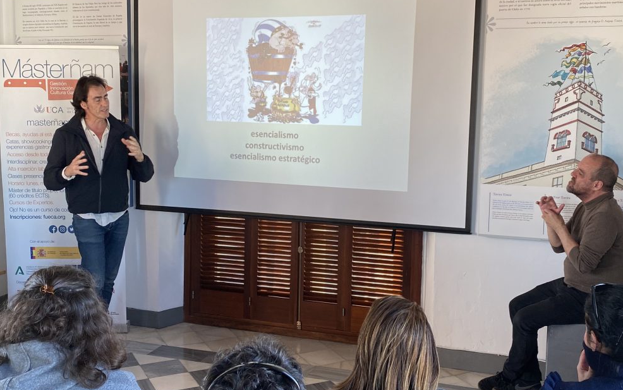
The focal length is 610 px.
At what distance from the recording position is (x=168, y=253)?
4.33 m

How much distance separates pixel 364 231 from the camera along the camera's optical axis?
13.1 ft

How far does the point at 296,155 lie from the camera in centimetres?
384

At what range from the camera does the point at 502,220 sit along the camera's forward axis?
3.42 m

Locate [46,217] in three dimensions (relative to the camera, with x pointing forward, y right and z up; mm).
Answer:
(4181, -1818, -156)

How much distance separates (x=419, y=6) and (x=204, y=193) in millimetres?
1809

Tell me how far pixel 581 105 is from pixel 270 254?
2.20 meters

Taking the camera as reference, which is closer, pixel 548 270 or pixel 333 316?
pixel 548 270

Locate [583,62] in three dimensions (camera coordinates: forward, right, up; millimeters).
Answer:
(3198, 1445, 701)

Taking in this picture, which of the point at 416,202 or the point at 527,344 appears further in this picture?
the point at 416,202

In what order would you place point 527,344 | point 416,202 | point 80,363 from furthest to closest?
point 416,202, point 527,344, point 80,363

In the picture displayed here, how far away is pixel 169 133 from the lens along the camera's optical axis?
407 cm

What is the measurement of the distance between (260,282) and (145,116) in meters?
1.39

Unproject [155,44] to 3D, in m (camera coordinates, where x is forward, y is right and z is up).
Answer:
(4.03, -1.04, 1.00)

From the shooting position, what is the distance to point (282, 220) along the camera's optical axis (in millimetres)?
3985

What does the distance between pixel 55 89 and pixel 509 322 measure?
3.25 m

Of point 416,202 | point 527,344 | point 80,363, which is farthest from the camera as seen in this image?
point 416,202

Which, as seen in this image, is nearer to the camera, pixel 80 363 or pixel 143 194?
pixel 80 363

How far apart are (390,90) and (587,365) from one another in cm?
223

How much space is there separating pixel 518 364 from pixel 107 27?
10.9ft

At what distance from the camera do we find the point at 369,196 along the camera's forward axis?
370 centimetres

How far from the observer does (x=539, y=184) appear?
334 cm

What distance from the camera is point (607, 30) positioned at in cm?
314
